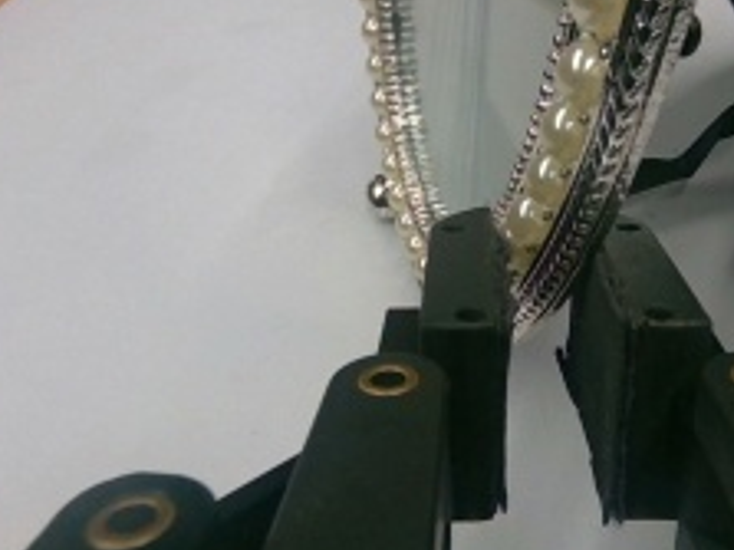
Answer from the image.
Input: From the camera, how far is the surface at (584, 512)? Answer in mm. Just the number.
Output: 130
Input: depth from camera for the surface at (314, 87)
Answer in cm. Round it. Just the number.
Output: 24
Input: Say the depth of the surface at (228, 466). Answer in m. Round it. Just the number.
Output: 0.16
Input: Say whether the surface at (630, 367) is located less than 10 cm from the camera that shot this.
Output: Yes.
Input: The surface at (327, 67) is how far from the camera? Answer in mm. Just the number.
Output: 247
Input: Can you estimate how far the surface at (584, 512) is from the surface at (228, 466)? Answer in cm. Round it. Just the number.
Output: 8
